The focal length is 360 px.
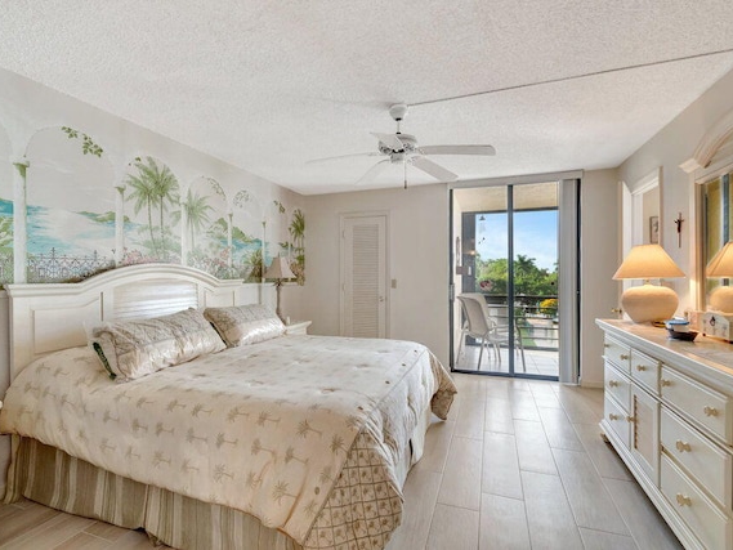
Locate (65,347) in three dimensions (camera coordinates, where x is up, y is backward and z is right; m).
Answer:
(-0.45, -2.19, -1.88)

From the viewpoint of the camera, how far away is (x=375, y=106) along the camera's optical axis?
2.44m

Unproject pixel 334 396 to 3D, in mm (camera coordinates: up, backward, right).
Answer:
(-566, -1687, -153)

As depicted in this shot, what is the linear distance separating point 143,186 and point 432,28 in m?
2.37

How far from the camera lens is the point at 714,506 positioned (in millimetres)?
1414

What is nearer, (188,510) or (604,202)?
(188,510)

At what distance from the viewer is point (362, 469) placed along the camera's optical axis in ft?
4.56

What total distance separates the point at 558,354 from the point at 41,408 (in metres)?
4.67

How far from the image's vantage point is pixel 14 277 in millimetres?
2012

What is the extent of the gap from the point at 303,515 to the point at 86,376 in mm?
1413

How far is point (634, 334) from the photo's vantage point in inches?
84.1

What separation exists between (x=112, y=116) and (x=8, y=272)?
4.20ft

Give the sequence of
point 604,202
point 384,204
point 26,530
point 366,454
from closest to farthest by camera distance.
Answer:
point 366,454 < point 26,530 < point 604,202 < point 384,204

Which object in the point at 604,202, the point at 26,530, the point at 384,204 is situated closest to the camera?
the point at 26,530

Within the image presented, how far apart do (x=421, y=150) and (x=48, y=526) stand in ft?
9.44

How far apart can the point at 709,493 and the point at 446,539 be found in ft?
3.49

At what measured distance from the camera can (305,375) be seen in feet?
6.78

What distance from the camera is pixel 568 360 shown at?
13.9 feet

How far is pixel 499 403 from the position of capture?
3.53 metres

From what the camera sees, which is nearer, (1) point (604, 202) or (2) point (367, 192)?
(1) point (604, 202)

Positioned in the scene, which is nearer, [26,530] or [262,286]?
[26,530]

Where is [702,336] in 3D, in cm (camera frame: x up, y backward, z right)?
(-33, -197, 177)

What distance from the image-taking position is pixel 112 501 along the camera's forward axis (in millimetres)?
1763
